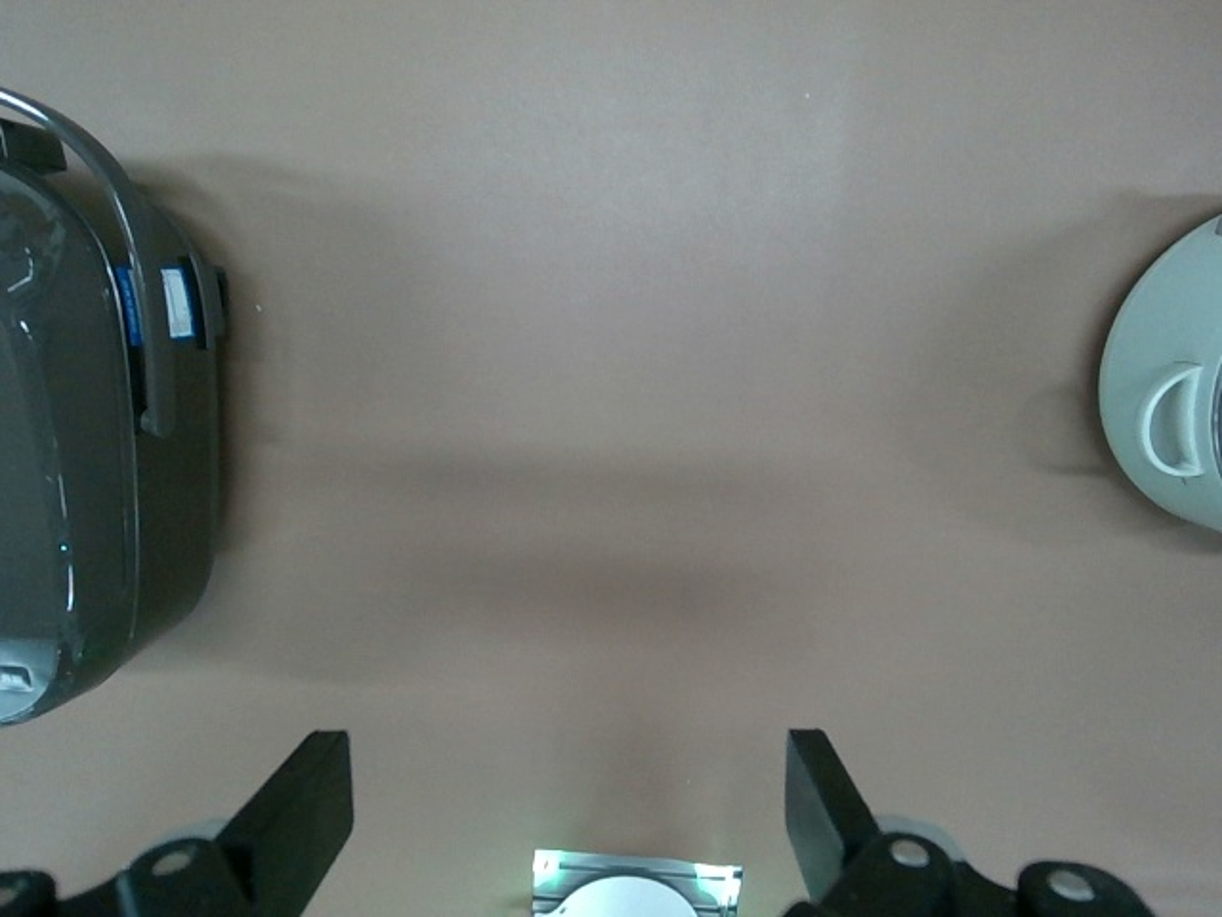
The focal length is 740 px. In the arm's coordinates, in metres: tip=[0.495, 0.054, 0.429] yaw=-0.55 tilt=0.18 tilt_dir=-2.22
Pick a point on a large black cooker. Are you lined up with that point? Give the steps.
Large black cooker: pixel (84, 428)
Going straight down, the gripper lands at: (613, 401)
Offset right in the image ≈ -0.305 m
Offset up in the image ≈ 0.019 m (measured parallel to the ground, though from here the point appears below the landing spot)
Image right, in the arm's axes = (cos(yaw), sin(yaw)) = (cos(-0.55), sin(-0.55)) = (0.853, -0.523)
Image up, in the arm's axes = (-sin(yaw), cos(yaw)) = (0.523, 0.853)
Move = offset right · image right + offset up · image up = -0.305 · (0.853, -0.523) + 0.019 · (0.523, 0.853) = (-0.250, 0.176) m
Goal = tip + move = (0.495, 0.054) + (-0.250, 0.176) = (0.245, 0.230) m
Length of the move = √((-0.250)² + 0.176²) = 0.306 m
Lined up (within 0.02 m)? 0.306 ≥ 0.02, so no
